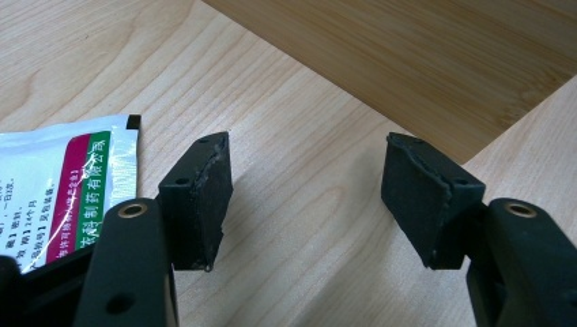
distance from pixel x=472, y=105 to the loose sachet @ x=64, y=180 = 5.3in
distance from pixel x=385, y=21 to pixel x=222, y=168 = 2.7in
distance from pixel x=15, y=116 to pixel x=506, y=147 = 7.8in
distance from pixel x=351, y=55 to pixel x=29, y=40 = 5.8in
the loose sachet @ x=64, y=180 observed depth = 3.8in
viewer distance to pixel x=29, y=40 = 5.4in
